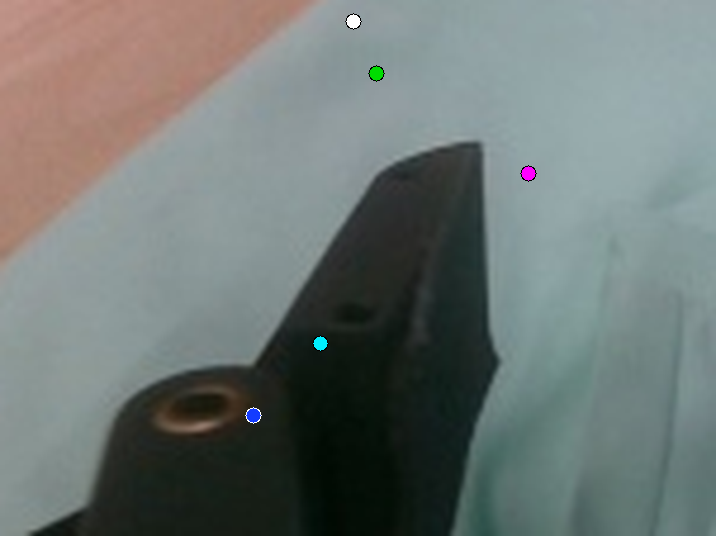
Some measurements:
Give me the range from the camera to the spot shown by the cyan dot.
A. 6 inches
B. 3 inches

B. 3 inches

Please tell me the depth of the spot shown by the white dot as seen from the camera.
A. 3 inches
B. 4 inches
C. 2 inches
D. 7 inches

D. 7 inches

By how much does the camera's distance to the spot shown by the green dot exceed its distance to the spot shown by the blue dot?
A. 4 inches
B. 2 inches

A. 4 inches

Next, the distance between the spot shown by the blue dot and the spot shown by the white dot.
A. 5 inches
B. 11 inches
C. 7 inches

A. 5 inches

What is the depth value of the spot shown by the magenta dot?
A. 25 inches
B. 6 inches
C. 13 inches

B. 6 inches

